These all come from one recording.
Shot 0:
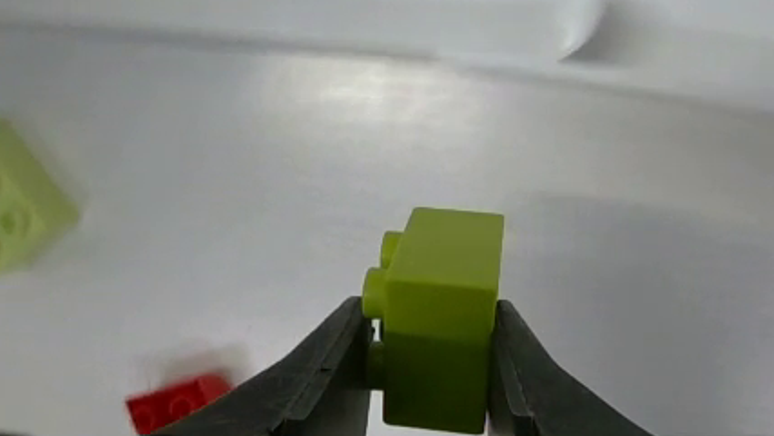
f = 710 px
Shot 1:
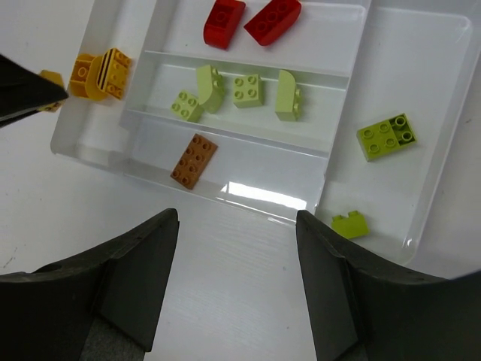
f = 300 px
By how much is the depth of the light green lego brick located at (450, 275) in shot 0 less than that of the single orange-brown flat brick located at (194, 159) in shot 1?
9.6 in
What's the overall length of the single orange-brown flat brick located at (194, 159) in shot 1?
2.5 in
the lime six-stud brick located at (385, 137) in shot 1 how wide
1.3 in
